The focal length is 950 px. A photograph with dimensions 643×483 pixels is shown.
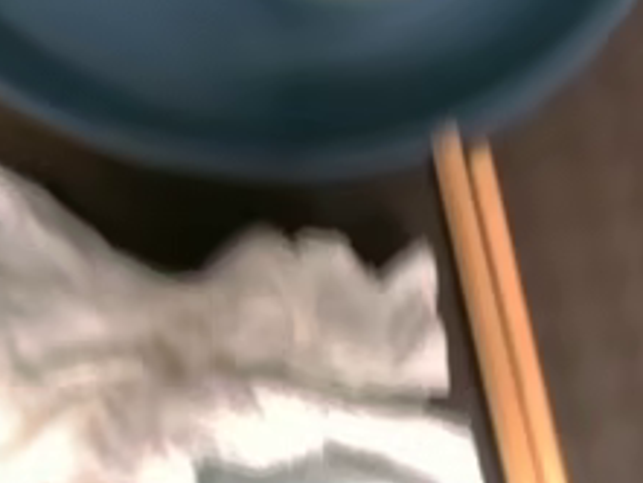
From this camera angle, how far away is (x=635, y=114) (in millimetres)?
261

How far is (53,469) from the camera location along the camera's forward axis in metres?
0.20

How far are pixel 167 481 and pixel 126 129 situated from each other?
0.08 m

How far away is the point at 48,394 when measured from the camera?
0.20m

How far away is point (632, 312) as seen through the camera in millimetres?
249

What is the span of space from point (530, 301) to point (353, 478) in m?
0.07

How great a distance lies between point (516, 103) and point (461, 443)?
0.08m

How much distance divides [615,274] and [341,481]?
0.10 meters

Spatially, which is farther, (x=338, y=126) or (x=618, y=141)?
(x=618, y=141)

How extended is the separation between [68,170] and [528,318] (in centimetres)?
12.3

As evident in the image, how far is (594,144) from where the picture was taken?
25.8 centimetres

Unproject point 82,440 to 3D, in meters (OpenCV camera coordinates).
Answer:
(-0.049, 0.042, 0.202)

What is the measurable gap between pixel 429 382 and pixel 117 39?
11.7 cm

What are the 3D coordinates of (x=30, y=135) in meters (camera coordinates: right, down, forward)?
(-0.071, -0.026, 0.244)

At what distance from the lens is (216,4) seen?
25.3cm

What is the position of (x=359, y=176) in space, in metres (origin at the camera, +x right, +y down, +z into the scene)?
(0.011, -0.017, 0.250)

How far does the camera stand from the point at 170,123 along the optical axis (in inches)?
9.15

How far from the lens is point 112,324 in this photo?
8.19 inches

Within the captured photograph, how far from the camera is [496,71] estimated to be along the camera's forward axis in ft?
0.72
